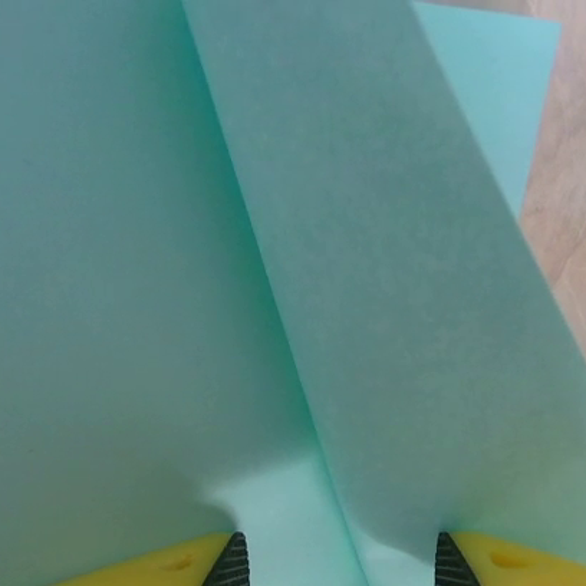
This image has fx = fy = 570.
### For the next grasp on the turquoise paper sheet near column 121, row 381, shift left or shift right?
Left.

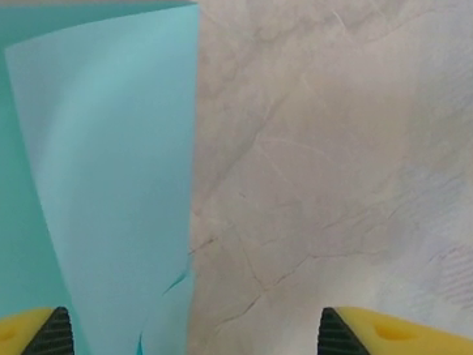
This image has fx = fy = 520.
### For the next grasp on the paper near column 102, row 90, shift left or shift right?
Left.

